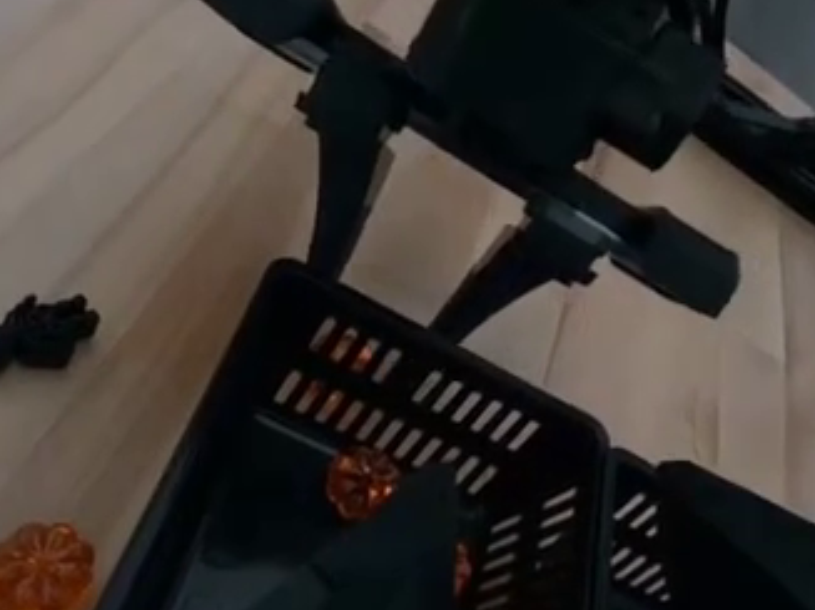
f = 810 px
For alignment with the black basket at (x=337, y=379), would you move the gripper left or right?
left
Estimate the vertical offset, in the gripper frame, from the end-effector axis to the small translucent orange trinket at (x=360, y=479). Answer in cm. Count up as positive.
-6.6
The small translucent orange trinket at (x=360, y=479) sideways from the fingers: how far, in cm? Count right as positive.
-5.3
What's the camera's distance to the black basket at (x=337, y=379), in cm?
24.1
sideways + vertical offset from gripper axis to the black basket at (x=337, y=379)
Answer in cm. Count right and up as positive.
-5.8, -3.2
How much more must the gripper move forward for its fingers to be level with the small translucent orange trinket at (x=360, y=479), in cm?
12.8
